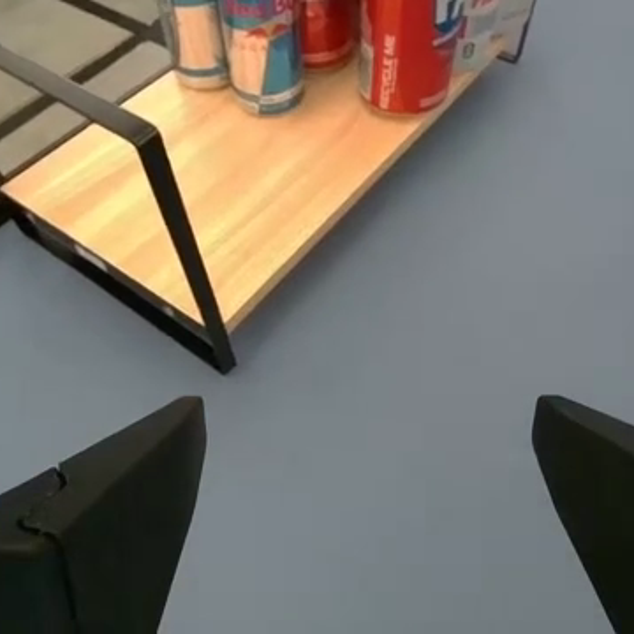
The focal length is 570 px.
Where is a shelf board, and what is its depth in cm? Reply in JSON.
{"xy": [273, 175], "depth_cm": 36.7}
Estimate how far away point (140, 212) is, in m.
0.349
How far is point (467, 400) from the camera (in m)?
0.330
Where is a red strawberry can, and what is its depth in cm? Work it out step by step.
Position in the image: (411, 27)
Opposite edges: (360, 57), (453, 57)
Apparent size = 453 - 360 = 93 px
Actual size: about 6.2 cm
Distance from the camera = focal length * actual size / apparent size = 570 * 6.2 / 93 = 38.0 cm
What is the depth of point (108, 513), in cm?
6.8
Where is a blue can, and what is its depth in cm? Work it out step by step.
Position in the image: (263, 27)
Opposite edges: (227, 58), (299, 54)
Apparent size = sqrt((299 - 227)^2 + (58 - 54)^2) = 72 px
Actual size: about 4.8 cm
Distance from the camera = focal length * actual size / apparent size = 570 * 4.8 / 72 = 38.0 cm
